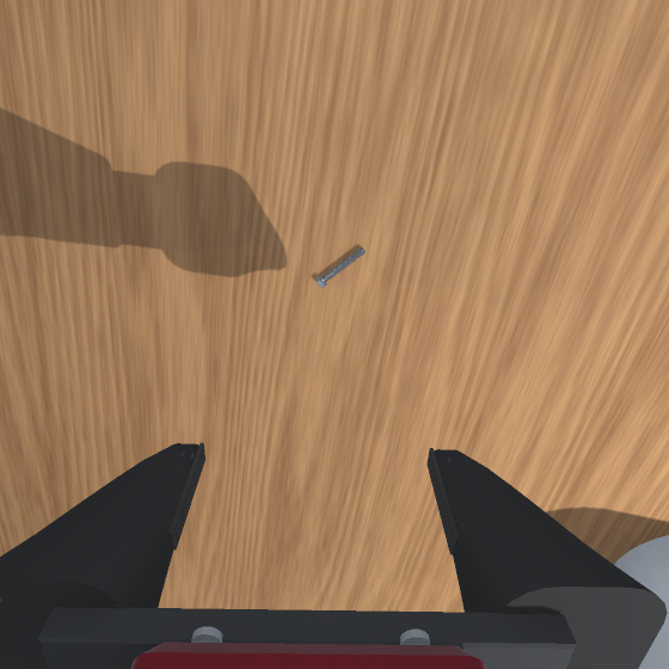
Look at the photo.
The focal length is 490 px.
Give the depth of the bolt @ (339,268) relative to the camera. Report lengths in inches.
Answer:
8.2
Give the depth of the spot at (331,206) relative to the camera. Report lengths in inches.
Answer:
7.9
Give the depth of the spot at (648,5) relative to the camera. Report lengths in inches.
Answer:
6.1
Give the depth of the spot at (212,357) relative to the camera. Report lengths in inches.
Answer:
9.7
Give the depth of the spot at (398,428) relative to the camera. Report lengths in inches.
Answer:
9.7
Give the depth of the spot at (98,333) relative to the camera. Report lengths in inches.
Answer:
9.9
